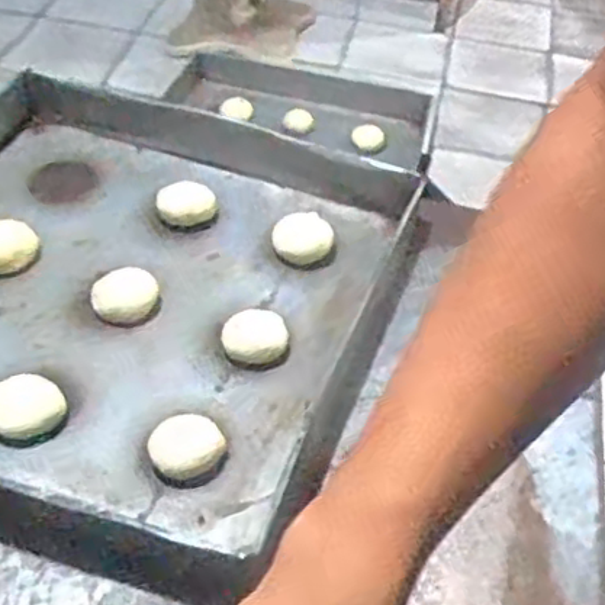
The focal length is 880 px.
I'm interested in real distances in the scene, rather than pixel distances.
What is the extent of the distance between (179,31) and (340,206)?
5.566 ft

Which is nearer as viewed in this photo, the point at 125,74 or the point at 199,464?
the point at 199,464

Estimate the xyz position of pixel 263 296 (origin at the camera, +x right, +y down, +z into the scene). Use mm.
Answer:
(-36, -5, 820)

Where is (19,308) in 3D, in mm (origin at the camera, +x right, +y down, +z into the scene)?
(-250, 5, 789)

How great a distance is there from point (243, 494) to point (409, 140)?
105.7cm

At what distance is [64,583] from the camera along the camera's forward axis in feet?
2.059

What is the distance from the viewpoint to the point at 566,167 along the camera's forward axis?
36.7cm

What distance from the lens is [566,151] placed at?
367mm

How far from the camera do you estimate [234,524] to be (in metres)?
0.653

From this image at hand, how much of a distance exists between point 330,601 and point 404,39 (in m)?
2.419

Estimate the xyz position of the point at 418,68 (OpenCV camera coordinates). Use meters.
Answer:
(0.358, -0.721, 2.707)

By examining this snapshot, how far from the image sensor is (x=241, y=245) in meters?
0.866

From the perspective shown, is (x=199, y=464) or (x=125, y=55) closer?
(x=199, y=464)

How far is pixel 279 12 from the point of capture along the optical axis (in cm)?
255.2

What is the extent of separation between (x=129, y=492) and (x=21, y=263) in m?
0.273

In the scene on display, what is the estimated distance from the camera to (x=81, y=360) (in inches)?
29.88

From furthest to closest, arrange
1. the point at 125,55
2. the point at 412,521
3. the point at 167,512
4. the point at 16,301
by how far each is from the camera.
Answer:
the point at 125,55 > the point at 16,301 > the point at 167,512 > the point at 412,521

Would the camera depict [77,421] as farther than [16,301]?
No

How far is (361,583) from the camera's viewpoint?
13.76 inches

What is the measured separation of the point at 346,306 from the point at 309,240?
93 mm

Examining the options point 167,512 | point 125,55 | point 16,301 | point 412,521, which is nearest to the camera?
point 412,521

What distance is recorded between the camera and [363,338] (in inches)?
30.95

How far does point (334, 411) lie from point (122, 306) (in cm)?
21.4
